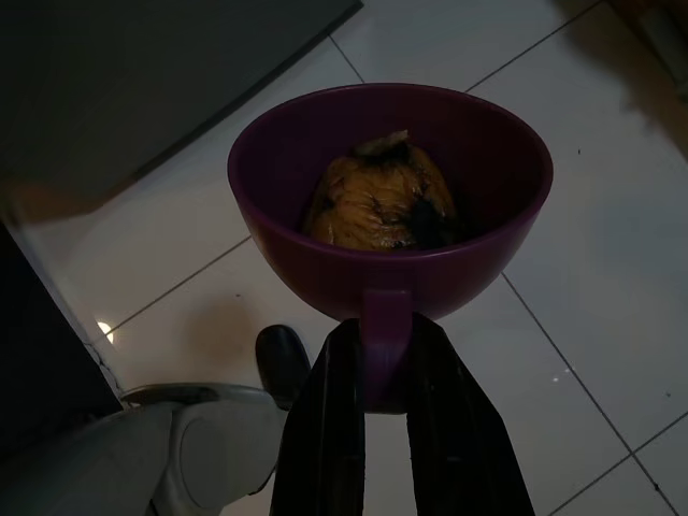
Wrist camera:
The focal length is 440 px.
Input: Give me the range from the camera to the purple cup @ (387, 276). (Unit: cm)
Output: around 9.3 centimetres
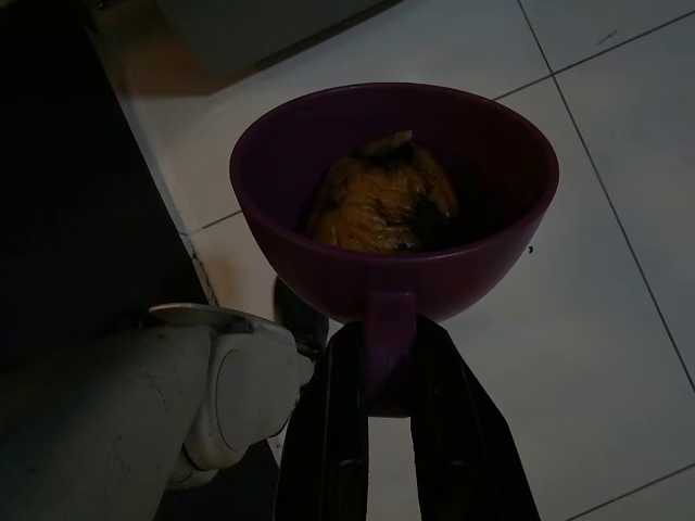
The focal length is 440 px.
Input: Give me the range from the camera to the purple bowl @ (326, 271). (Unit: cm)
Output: around 10.0 centimetres
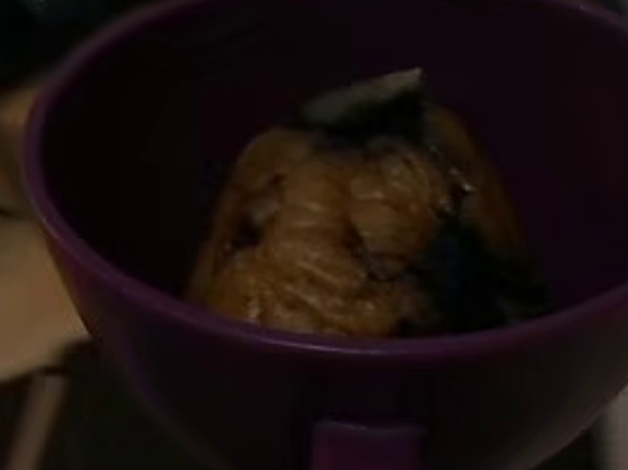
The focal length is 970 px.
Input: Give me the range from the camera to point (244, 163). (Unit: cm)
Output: around 14.2 centimetres
